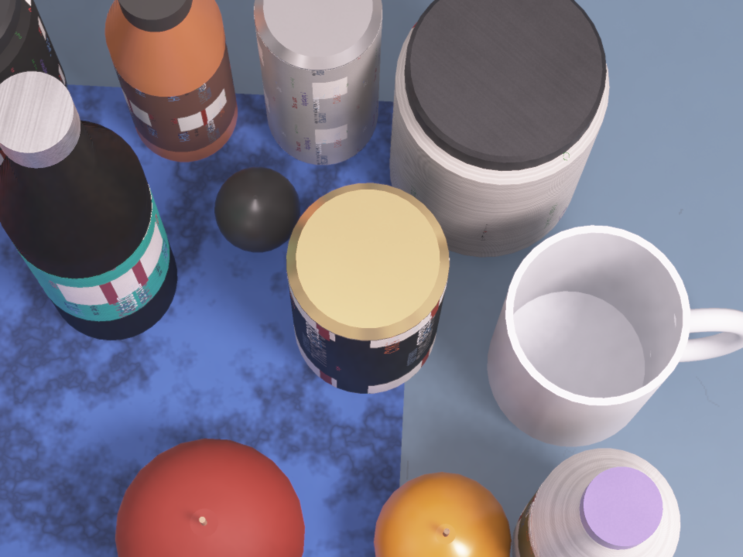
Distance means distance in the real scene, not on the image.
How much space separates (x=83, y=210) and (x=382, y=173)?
0.215 metres

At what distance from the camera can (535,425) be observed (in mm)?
816

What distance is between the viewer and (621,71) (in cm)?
88.9

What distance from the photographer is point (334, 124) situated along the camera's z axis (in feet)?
2.674

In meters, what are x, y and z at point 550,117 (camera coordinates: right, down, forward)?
(0.072, -0.065, 0.733)

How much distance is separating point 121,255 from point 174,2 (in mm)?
103

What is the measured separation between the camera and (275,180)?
83.4 centimetres

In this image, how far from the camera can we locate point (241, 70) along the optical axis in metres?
0.887

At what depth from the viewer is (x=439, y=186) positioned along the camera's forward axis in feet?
2.547

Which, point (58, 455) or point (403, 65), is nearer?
point (403, 65)

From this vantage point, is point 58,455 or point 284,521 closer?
point 284,521

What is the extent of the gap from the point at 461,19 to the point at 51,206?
18.4 centimetres

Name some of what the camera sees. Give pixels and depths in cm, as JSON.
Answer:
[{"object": "ball", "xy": [257, 210], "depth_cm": 82.7}, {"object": "bottle", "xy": [600, 510], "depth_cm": 68.7}]

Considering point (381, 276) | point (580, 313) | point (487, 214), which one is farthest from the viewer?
point (580, 313)

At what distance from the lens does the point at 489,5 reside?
2.444ft

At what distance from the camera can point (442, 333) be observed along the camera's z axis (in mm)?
855

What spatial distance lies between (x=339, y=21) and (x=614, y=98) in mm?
190

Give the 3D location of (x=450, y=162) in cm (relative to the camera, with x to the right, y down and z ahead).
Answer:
(3.2, -4.8, 74.6)
